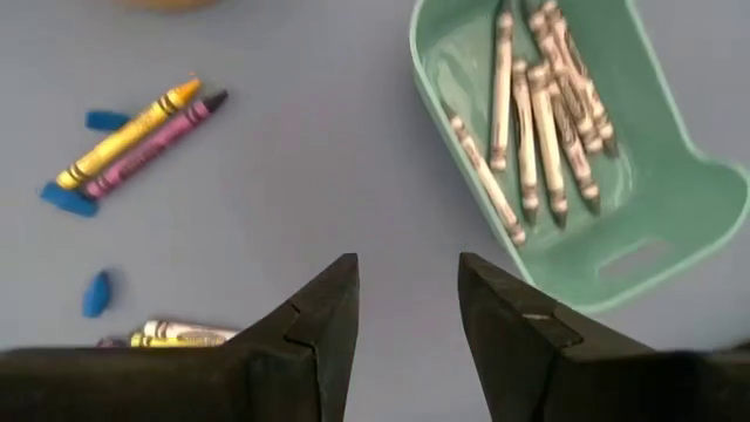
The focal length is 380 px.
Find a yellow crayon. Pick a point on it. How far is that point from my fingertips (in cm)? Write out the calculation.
Where the fingertips would meet: pixel (411, 275), depth: about 10.9 cm
Yellow crayon: pixel (84, 169), depth: about 20.0 cm
Ahead = object depth - fingertip depth = 20.0 - 10.9 = 9.1 cm
Right of the fingertips: about -16.3 cm
Down from the fingertips: about -4.0 cm
Straight-line distance = sqrt(ahead^2 + right^2 + down^2) = sqrt(9.1^2 + (-16.3)^2 + (-4.0)^2) = 19.1 cm
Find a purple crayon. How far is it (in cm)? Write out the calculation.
Position in the image: (199, 111)
Edges: (87, 196), (226, 92)
Size in the image = sqrt((226 - 87)^2 + (196 - 92)^2) = 174 px
True size: about 9.4 cm
Depth = focal length * true size / size in the image = 380 * 9.4 / 174 = 20.5 cm
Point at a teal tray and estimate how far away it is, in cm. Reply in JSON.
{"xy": [673, 192], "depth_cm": 18.9}
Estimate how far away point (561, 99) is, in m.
0.201
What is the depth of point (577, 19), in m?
0.191
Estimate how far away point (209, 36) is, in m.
0.201
